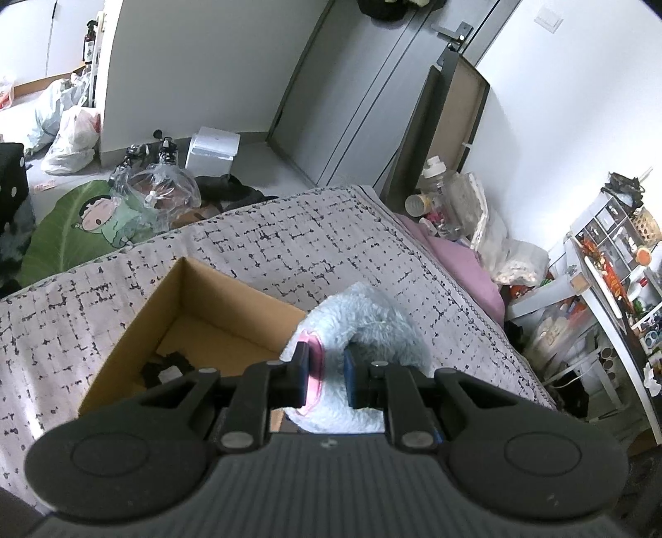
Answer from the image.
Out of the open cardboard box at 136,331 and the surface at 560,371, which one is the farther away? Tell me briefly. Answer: The surface at 560,371 is deeper.
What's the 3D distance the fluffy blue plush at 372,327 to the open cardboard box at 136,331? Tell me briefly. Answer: About 211 mm apart.
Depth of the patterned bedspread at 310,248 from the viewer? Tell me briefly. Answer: About 495 mm from the camera.
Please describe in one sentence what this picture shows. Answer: A black gripper is positioned at a fluffy, pale blue item beside an open container on a patterned bed, in a cluttered room with a grey door and a desk full of assorted items.
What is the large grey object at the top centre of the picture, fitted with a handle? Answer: A door
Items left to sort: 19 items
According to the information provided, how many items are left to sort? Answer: 19 items
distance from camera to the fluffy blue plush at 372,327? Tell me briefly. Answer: The depth is 151 mm.
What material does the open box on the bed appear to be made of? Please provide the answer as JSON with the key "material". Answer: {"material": "cardboard"}
